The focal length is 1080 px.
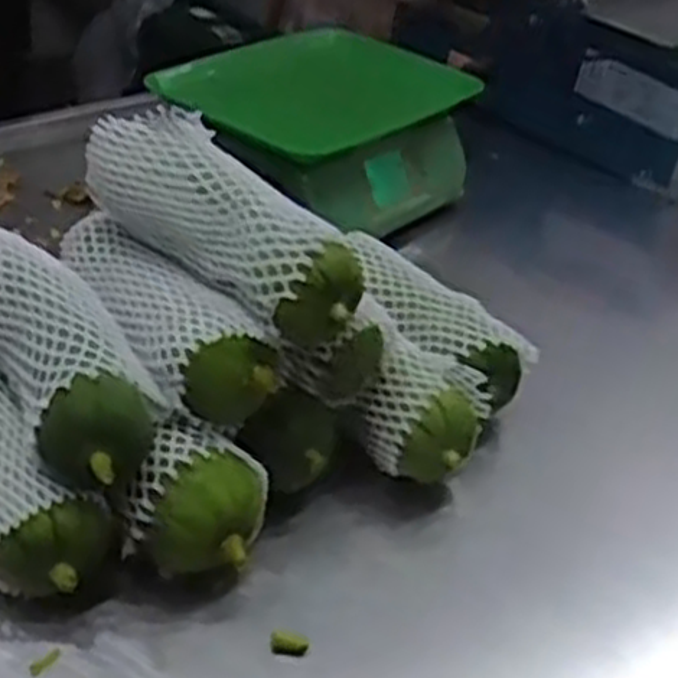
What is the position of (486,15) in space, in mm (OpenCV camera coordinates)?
(165, -361, 1208)

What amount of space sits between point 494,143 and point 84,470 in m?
0.765

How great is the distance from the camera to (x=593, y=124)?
3.775ft

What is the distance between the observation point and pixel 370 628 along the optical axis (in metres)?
0.633

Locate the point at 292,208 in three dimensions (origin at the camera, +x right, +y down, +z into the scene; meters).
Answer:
(-0.028, -0.079, 0.651)

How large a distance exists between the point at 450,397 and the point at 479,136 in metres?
0.588

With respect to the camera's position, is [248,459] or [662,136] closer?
[248,459]

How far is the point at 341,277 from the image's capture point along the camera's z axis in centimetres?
62.8

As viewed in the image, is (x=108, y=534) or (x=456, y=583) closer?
(x=108, y=534)

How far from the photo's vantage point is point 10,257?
0.659 meters

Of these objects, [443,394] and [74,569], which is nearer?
[74,569]

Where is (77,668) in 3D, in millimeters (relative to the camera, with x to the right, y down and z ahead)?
(-140, 176, 581)

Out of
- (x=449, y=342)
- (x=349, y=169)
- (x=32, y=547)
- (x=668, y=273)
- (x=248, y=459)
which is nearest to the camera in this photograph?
(x=32, y=547)

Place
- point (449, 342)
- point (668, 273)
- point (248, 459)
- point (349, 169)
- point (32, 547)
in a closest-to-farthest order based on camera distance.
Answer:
point (32, 547), point (248, 459), point (449, 342), point (349, 169), point (668, 273)

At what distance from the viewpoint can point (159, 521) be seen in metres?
0.612

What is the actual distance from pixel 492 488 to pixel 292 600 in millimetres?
184

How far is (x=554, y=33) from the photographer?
1.123 meters

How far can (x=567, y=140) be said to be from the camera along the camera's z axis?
1.178 meters

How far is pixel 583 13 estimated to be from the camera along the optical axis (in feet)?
3.594

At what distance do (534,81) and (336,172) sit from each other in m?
0.343

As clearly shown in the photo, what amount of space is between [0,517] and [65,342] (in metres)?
0.102

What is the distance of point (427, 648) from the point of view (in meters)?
0.632

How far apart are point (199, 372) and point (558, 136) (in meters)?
0.689
